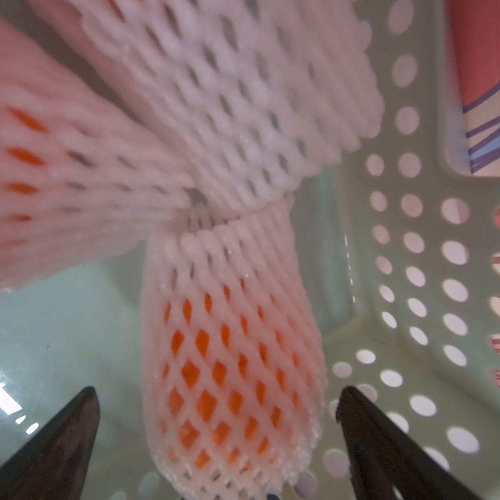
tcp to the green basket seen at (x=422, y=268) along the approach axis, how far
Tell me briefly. 0.036 metres along the approach axis.
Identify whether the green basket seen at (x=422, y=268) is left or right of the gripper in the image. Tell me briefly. Right!
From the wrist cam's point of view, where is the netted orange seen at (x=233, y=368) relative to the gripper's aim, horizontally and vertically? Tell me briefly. Shift it 0.004 metres to the right and 0.026 metres up.
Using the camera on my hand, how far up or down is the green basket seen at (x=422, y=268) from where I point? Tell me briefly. I'd say 0.028 metres up.
